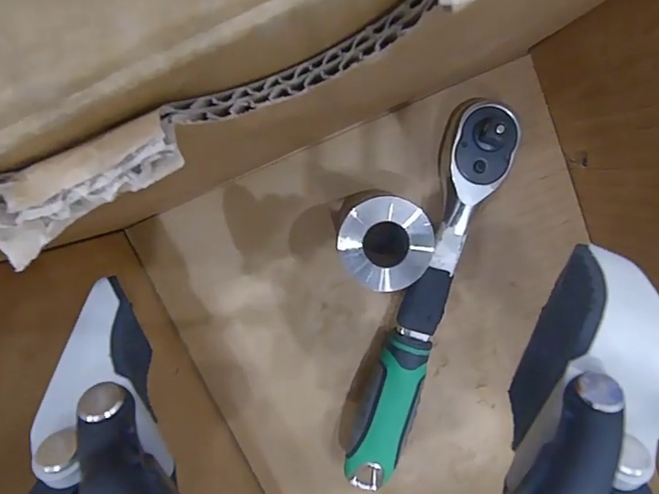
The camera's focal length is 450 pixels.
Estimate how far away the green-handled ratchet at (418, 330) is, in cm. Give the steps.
True size: about 20.5 cm
Edge pixels: (366, 489), (494, 103)
Apparent size = sqrt((494 - 366)^2 + (489 - 103)^2) = 407 px
Distance from the camera = focal length * true size / apparent size = 450 * 20.5 / 407 = 22.7 cm
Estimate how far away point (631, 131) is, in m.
0.172
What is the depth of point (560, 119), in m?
0.221
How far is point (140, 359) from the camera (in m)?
0.100
